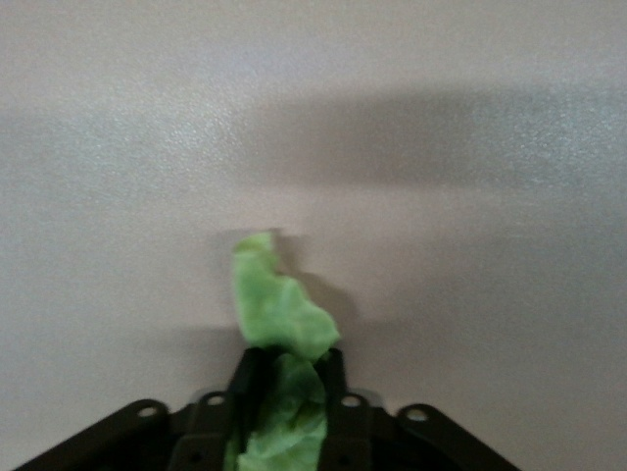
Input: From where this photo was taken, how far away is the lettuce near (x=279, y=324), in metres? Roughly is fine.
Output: 0.14 m
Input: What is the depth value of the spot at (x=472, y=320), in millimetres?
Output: 147 mm
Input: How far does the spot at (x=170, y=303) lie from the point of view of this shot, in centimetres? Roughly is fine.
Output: 15 cm
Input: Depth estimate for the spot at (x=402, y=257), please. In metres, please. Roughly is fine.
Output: 0.14 m
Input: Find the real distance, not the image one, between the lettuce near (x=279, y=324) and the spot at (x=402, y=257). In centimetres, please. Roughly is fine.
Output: 5 cm
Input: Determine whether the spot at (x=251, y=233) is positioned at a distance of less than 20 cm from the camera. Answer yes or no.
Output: Yes
